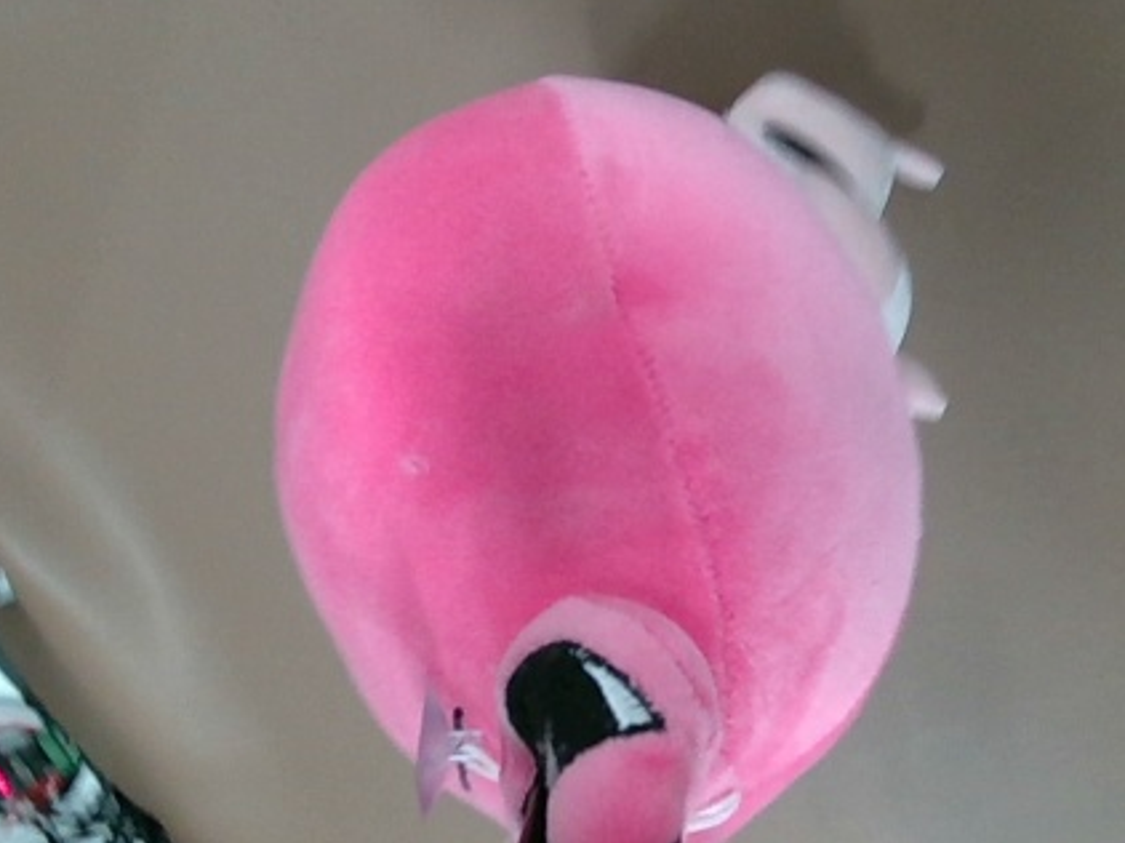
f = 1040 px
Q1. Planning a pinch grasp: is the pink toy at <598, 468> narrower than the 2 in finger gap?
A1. no

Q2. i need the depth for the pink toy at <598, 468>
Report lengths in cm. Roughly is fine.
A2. Looks like 15 cm.

